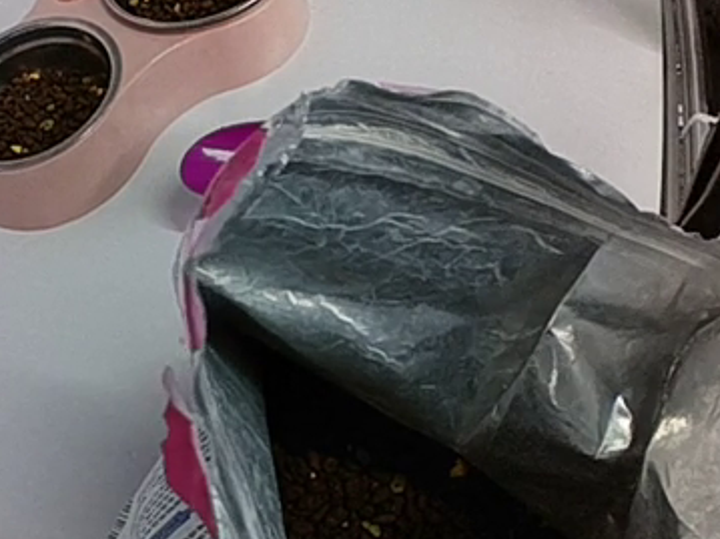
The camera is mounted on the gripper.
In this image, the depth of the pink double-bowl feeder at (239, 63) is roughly 46.2 cm.
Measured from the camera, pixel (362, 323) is 17.4 cm away.
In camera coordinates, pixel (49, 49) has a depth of 44.6 cm.
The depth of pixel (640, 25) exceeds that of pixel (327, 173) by 39.8 cm.
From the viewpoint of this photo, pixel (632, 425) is 18.3 cm away.
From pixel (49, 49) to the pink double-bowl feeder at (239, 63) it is 14.3 cm.
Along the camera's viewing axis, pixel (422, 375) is 19.1 cm out.
